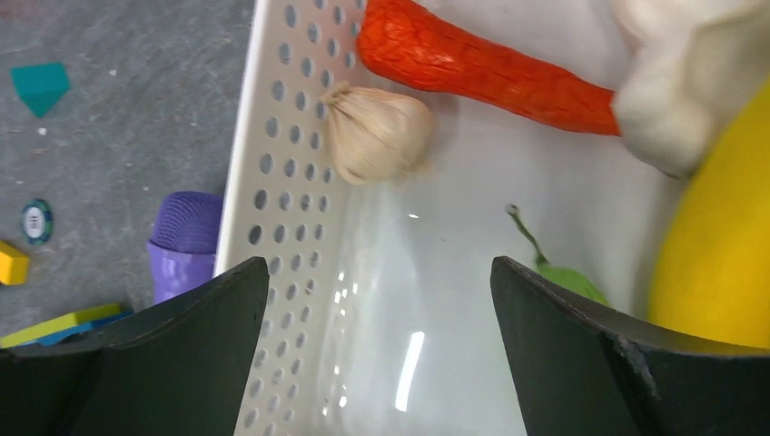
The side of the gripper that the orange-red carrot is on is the right.
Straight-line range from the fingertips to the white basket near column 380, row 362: 88 millimeters.
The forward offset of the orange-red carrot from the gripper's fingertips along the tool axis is 82 millimeters.
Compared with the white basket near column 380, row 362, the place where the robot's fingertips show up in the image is higher.
